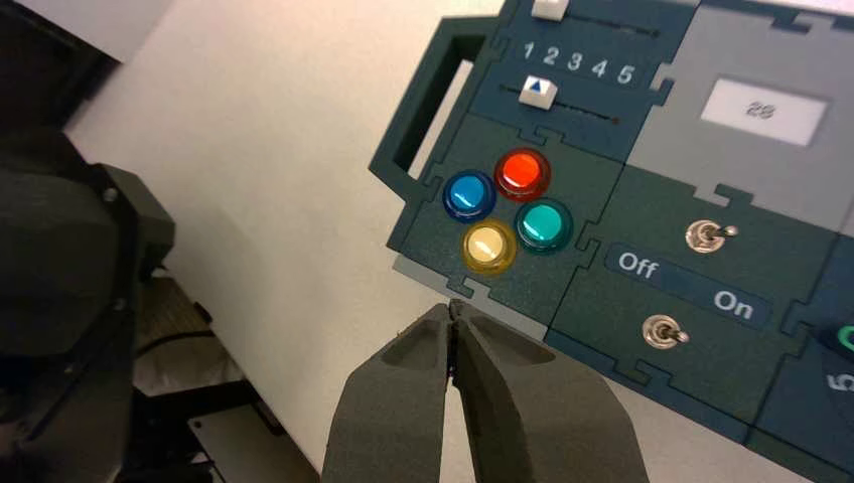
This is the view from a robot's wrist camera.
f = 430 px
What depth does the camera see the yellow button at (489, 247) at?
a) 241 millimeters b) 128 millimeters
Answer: a
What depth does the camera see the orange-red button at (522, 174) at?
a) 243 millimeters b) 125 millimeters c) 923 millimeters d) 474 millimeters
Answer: a
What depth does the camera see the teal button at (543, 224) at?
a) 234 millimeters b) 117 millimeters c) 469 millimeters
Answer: a
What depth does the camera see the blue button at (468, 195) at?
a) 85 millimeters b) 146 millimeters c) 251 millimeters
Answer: c
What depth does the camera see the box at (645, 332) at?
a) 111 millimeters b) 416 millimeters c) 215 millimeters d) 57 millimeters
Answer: c
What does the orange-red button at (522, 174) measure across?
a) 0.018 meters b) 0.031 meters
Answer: b
